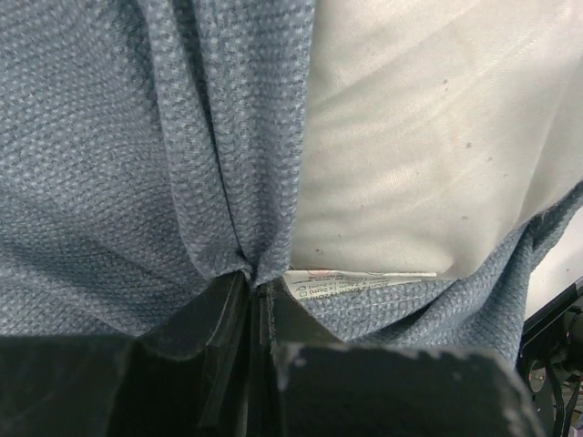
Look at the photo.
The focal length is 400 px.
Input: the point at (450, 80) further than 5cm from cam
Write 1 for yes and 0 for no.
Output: 1
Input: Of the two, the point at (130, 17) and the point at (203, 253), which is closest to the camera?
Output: the point at (130, 17)
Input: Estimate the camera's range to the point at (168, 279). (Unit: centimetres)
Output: about 14.0cm
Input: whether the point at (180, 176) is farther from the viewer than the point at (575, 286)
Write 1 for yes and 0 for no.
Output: 0
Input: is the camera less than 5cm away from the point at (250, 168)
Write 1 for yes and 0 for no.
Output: 0
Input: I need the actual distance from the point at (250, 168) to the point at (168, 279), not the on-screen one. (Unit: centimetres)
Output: about 5.6cm
